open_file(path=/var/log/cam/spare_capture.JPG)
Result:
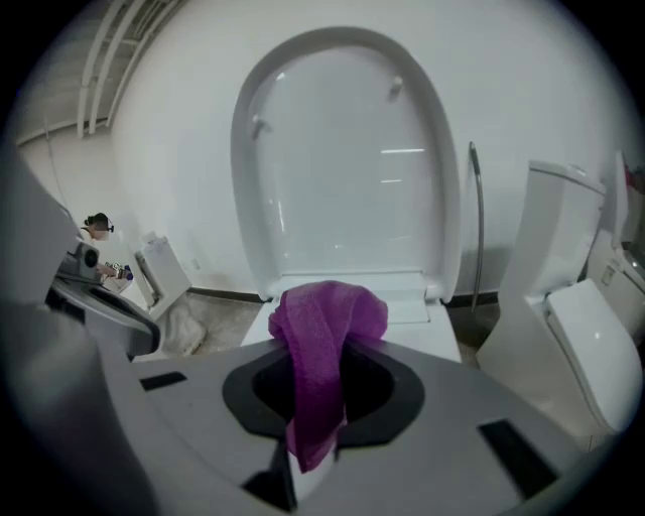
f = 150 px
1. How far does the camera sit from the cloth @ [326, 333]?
8.8 cm
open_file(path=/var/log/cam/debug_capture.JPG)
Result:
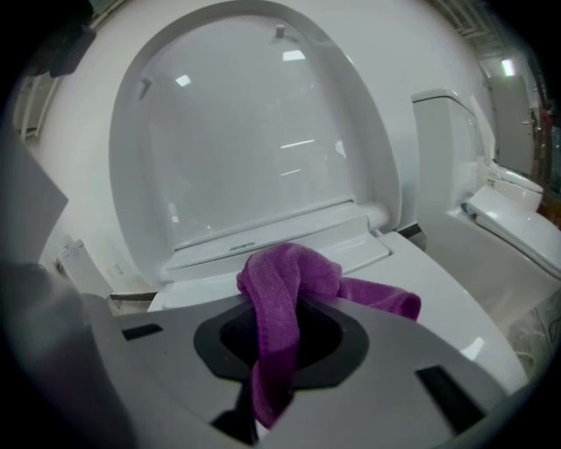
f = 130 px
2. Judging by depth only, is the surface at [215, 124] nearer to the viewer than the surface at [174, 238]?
yes
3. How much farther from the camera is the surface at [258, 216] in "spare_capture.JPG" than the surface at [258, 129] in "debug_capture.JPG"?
12.9 cm
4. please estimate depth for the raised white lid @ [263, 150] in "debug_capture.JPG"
17.9 cm
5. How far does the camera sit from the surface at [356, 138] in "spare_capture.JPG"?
21.8 cm
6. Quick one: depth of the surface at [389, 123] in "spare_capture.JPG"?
19.4 cm
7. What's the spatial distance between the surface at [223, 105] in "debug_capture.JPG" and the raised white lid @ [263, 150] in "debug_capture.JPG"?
9.6 cm
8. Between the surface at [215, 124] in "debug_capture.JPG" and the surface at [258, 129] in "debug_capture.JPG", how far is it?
6.6 cm
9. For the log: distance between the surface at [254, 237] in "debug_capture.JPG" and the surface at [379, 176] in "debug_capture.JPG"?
21.5 cm
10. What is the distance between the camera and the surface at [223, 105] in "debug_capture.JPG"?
15.0 cm
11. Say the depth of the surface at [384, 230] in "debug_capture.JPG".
17.8 cm
